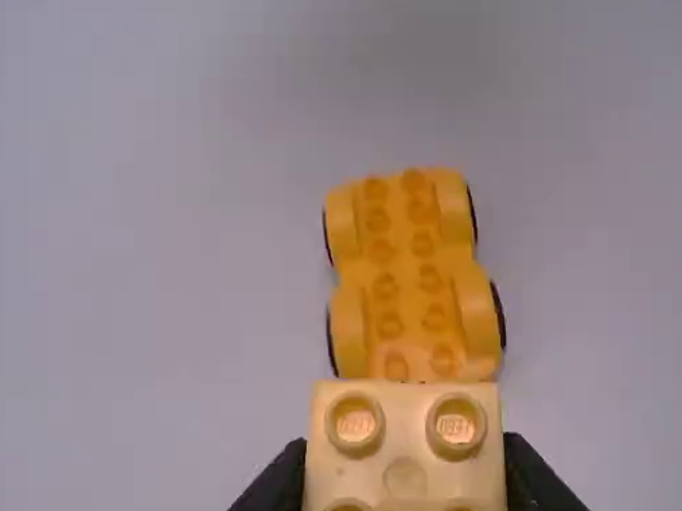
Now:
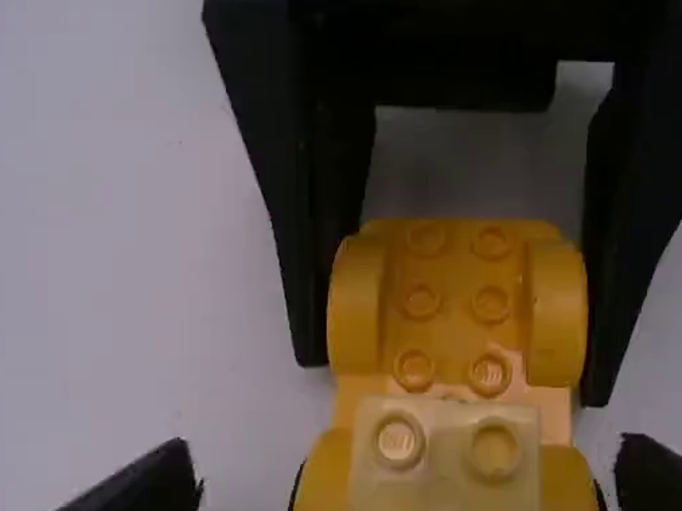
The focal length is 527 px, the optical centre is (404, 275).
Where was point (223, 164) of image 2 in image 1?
[250, 179]
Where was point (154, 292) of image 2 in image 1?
[218, 260]
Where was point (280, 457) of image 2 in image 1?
[321, 336]
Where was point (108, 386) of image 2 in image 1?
[199, 318]
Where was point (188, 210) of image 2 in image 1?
[232, 209]
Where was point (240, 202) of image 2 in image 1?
[266, 199]
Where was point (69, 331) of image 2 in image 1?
[165, 292]
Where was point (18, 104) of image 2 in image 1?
[94, 164]
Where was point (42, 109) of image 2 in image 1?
[113, 165]
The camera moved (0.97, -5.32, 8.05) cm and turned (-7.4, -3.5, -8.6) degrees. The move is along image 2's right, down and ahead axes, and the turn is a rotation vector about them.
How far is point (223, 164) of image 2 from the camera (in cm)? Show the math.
Match in image 1: (250, 179)
Lens distortion: small
Corrected for the turn = (250, 179) rotated by (7.4, 3.5, 8.6) degrees = (301, 89)
Disparity in x = 301 − 223 = 78 px
Pixels from centre = 301 − 404 = -103 px
Depth = (focal length × move right − pixels from centre × move ahead) / disparity = (527 × 0.97 − (-103) × 8.05) / 78 = (511.19 − (-829.15)) / 78 = 1340.34 / 78 = 17.2 cm
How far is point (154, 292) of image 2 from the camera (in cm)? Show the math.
Match in image 1: (218, 260)
Lens distortion: small
Corrected for the turn = (218, 260) rotated by (7.4, 3.5, 8.6) degrees = (260, 167)
Disparity in y = 167 − 292 = -125 px
Pixels from centre = 167 − 275 = -108 px
Depth = (focal length × move down − pixels from centre × move ahead) / disparity = (527 × (-5.32) − (-108) × 8.05) / (-125) = (-2803.64 − (-869.4)) / (-125) = -1934.24 / (-125) = 15.5 cm
